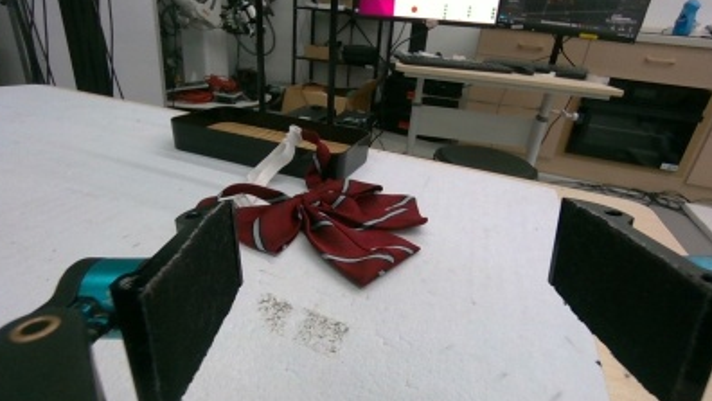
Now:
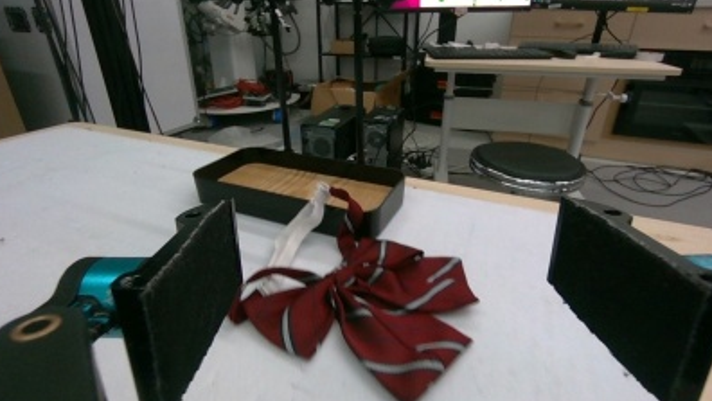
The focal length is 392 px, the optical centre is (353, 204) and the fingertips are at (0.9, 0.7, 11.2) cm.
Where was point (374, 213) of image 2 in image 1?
[341, 156]
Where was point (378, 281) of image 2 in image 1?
[341, 205]
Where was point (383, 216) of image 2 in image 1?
[348, 162]
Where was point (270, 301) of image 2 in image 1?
[242, 212]
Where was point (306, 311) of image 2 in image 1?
[275, 220]
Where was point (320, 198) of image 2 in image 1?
[292, 140]
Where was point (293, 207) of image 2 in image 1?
[266, 149]
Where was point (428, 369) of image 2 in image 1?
[380, 258]
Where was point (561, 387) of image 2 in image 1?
[491, 280]
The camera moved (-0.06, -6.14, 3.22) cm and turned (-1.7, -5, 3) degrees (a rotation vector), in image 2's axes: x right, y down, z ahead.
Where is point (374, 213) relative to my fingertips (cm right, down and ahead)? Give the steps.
In image 1: (341, 156)
Lens distortion: small
With the camera's turn undone = (341, 156) rotated by (1.7, 5, -3) degrees = (372, 144)
Disparity in y = 144 - 213 = -69 px
Pixels from centre = 144 - 204 = -60 px
Depth = (focal length × move down - pixels from centre × move ahead) / disparity = (392 × (-6.14) - (-60) × 3.22) / (-69) = (-2406.88 - (-193.2)) / (-69) = -2213.68 / (-69) = 32.1 cm
Right of the camera = (x - centre x) × depth / focal length = (374 - 353) × 32.1 / 392 = 1.7 cm
Down from the camera = (y - centre y) × depth / focal length = (213 - 204) × 32.1 / 392 = 0.7 cm
From the fingertips = (right, down, depth) - fingertips = (1.7, 0.7, 32.1) - (0.9, 0.7, 11.2) = (0.8, 0.0, 20.9) cm
Between the fingers? no
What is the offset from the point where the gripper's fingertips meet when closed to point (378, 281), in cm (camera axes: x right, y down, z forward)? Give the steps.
In image 1: (341, 205)
Lens distortion: small
With the camera's turn undone = (341, 205) rotated by (1.7, 5, -3) degrees = (375, 193)
Disparity in y = 193 - 281 = -88 px
Pixels from centre = 193 - 204 = -11 px
Depth = (focal length × move down - pixels from centre × move ahead) / disparity = (392 × (-6.14) - (-11) × 3.22) / (-88) = (-2406.88 - (-35.42)) / (-88) = -2371.46 / (-88) = 26.9 cm
Right of the camera = (x - centre x) × depth / focal length = (378 - 353) × 26.9 / 392 = 1.7 cm
Down from the camera = (y - centre y) × depth / focal length = (281 - 204) × 26.9 / 392 = 5.3 cm
From the fingertips = (right, down, depth) - fingertips = (1.7, 5.3, 26.9) - (0.9, 0.7, 11.2) = (0.8, 4.6, 15.7) cm
Between the fingers? no
